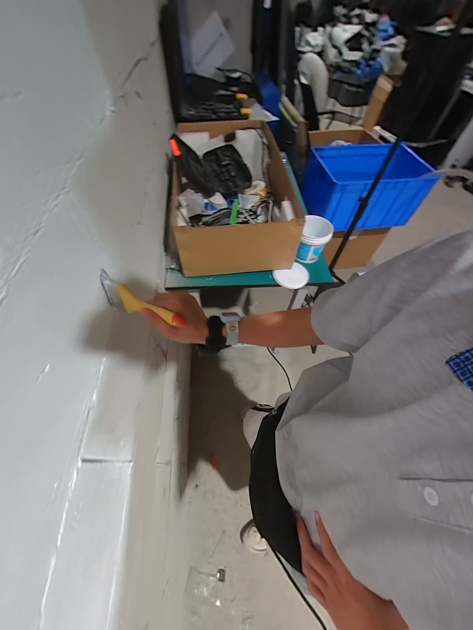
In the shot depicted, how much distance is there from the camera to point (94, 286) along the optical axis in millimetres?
390

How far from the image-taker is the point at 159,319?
0.382m

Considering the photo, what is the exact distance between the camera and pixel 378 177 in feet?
3.440

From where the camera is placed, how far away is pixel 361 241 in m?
2.102

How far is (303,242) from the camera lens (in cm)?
81.6

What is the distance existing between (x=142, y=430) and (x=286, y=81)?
2.468m

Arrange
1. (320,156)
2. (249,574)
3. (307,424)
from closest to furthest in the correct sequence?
1. (307,424)
2. (249,574)
3. (320,156)

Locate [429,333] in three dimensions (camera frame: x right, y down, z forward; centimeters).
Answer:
(16.9, 1.6, 20.7)

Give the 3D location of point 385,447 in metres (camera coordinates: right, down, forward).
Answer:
(0.152, 0.136, 0.241)

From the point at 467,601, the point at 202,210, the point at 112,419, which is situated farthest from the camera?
the point at 202,210

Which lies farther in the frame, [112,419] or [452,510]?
[112,419]

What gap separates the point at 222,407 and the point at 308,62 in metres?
2.454

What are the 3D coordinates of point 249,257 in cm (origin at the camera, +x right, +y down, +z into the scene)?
(4.0, -18.2, 74.1)

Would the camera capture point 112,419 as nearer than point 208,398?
Yes

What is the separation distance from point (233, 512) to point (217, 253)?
1156 millimetres

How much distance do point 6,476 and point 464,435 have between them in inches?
15.06

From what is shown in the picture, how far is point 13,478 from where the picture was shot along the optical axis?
224mm

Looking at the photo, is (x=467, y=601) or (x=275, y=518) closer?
(x=467, y=601)

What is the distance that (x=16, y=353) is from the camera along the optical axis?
0.769ft

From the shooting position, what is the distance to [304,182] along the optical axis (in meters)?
1.168

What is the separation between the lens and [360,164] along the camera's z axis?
1.309 m

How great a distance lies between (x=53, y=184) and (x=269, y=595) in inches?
59.39

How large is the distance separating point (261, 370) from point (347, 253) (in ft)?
4.981
